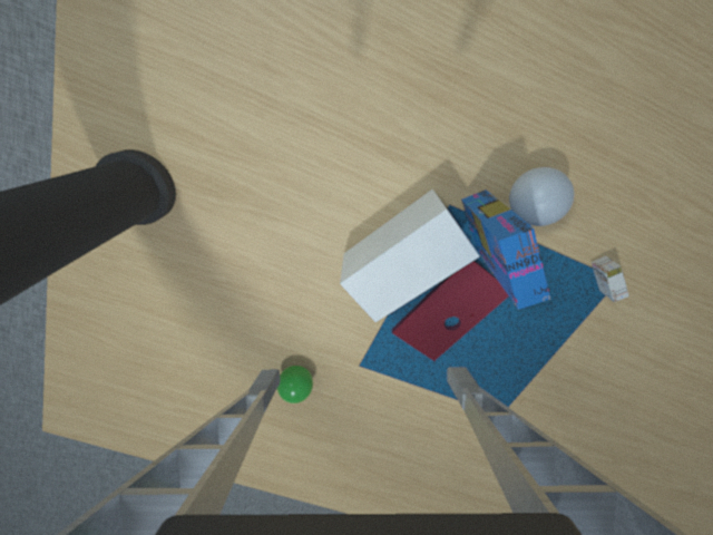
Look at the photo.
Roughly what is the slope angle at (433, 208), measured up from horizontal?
90°
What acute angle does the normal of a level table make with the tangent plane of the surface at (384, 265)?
90°
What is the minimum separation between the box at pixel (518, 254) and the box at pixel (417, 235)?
0.012 m
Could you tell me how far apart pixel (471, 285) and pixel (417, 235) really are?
0.156 m
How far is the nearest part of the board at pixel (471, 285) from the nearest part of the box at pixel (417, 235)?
0.037 m
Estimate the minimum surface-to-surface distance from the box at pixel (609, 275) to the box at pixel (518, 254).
0.127 m
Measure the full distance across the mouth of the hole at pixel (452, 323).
0.025 m
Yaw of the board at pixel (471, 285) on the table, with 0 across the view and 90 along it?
52°
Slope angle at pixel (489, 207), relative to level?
90°
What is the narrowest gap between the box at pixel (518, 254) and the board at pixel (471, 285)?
0.011 m
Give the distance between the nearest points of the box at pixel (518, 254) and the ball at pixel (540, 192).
0.016 m
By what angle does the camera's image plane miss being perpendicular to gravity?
26°
